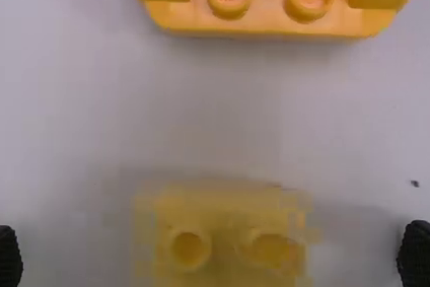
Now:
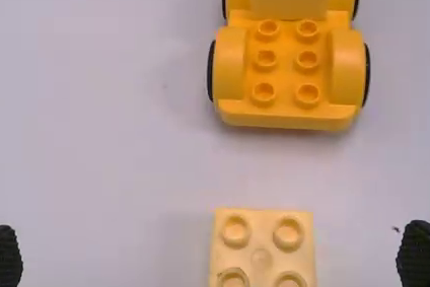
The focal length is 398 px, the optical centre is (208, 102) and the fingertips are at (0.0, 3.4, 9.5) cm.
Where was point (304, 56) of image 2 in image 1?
out of view
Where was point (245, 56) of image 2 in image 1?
out of view
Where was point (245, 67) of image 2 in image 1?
out of view
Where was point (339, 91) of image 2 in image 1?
out of view
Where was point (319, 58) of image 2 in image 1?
out of view
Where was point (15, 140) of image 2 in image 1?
out of view
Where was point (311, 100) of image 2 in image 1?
[317, 4]
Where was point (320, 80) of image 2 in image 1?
out of view
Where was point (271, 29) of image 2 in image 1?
out of view
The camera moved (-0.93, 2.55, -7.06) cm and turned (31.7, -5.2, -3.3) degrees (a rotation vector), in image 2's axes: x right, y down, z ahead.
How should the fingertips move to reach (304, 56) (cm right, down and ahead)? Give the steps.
Same point in image 1: out of view, so can't triangulate
Depth ≈ 15.4 cm
Right of the camera = (x - centre x) · depth / focal length = (304 - 208) · 15.4 / 398 = 3.7 cm
Down from the camera = (y - centre y) · depth / focal length = (56 - 102) · 15.4 / 398 = -1.8 cm
Offset = (right, down, depth) - fingertips = (3.7, -1.8, 15.4) - (0.0, 3.4, 9.5) = (3.7, -5.2, 5.9) cm
Between the fingers? no
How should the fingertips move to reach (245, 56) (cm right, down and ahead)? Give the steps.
Same point in image 1: out of view, so can't triangulate
Depth ≈ 15.1 cm
Right of the camera = (x - centre x) · depth / focal length = (245 - 208) · 15.1 / 398 = 1.4 cm
Down from the camera = (y - centre y) · depth / focal length = (56 - 102) · 15.1 / 398 = -1.7 cm
Offset = (right, down, depth) - fingertips = (1.4, -1.7, 15.1) - (0.0, 3.4, 9.5) = (1.4, -5.1, 5.6) cm
Between the fingers? no
